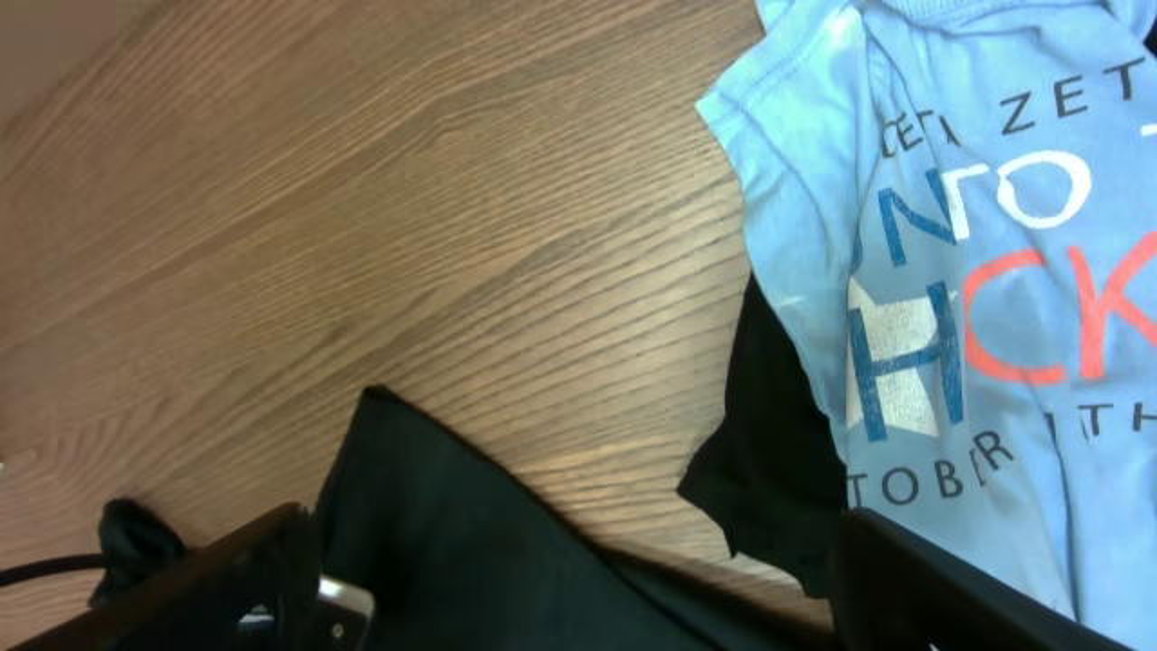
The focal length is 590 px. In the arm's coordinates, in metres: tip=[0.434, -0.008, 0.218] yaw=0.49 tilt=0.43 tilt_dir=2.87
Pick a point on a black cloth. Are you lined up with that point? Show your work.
Black cloth: pixel (761, 481)
Spot straight below the gripper: (709, 333)
Error right in the picture ≈ 0.030 m
Error up in the picture ≈ -0.068 m
Picture right, in the arm's axes = (cos(yaw), sin(yaw)) = (cos(0.49), sin(0.49)) = (0.882, 0.471)
Picture up, in the arm's axes = (-sin(yaw), cos(yaw)) = (-0.471, 0.882)
Move = error right × picture right + error up × picture up = 0.030 × (0.882, 0.471) + (-0.068) × (-0.471, 0.882) = (0.058, -0.046) m
Goal = tip + move = (0.434, -0.008) + (0.058, -0.046) = (0.492, -0.054) m
Length of the move = √(0.058² + (-0.046)²) = 0.074 m
Lined up (within 0.02 m)? 0.074 ≥ 0.02, so no
